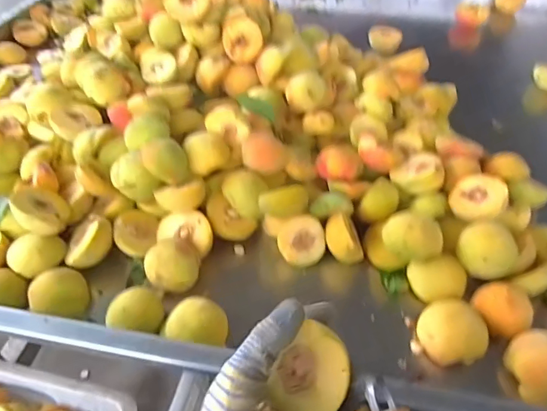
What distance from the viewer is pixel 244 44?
2.226ft

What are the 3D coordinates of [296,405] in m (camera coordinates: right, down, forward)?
(0.014, 0.126, 0.284)

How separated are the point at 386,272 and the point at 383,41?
54.1 cm

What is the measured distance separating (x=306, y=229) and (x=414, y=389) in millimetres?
206

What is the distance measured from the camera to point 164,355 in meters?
0.411

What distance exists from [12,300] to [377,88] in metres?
0.533

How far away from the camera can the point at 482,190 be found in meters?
0.517

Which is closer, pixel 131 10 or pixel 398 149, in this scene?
pixel 398 149

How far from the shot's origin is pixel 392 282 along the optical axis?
0.512m

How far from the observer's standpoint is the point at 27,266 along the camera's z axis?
1.653ft

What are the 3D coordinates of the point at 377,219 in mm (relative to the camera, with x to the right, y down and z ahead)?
(124, 17, 540)

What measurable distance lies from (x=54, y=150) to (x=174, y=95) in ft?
0.568

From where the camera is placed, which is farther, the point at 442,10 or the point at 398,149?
the point at 442,10

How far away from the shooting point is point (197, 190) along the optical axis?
529 millimetres

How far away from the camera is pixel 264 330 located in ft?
0.921

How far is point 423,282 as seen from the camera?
1.628 feet

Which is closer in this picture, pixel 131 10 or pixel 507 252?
pixel 507 252

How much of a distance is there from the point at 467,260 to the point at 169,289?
0.326 meters

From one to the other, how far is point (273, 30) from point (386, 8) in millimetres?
436

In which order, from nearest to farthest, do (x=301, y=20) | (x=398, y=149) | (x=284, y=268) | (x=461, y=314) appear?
(x=461, y=314)
(x=284, y=268)
(x=398, y=149)
(x=301, y=20)

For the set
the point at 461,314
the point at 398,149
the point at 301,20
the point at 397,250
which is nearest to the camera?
the point at 461,314

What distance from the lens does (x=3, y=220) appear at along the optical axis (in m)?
0.516

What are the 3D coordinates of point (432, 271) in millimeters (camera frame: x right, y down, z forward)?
(174, 72, 494)
